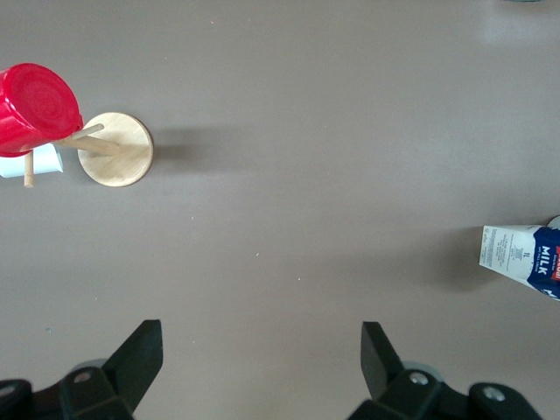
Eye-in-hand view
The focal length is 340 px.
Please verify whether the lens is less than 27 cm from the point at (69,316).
No.
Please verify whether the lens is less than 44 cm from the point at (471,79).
No.
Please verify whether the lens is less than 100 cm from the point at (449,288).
Yes.
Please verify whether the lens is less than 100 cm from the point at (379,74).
Yes.
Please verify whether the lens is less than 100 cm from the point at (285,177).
Yes.
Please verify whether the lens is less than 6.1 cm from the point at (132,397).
No.
